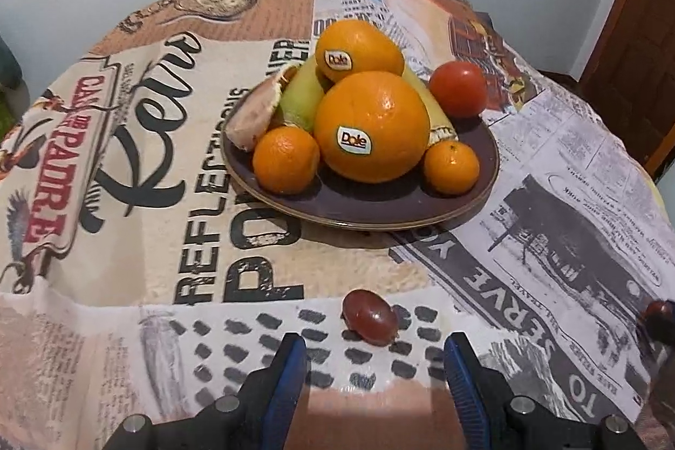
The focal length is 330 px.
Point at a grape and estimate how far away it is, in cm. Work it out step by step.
Location: (369, 324)
Edges: (343, 298), (396, 336)
Size in the image = sqrt((396 - 343)**2 + (336 - 298)**2) = 65 px
Physical size ~ 2.9 cm
Depth = focal length * physical size / size in the image = 330 * 2.9 / 65 = 14.7 cm
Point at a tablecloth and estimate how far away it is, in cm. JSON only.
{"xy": [106, 232], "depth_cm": 15.9}
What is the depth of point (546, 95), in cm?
32.4
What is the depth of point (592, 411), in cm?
13.7
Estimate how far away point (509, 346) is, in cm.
15.2
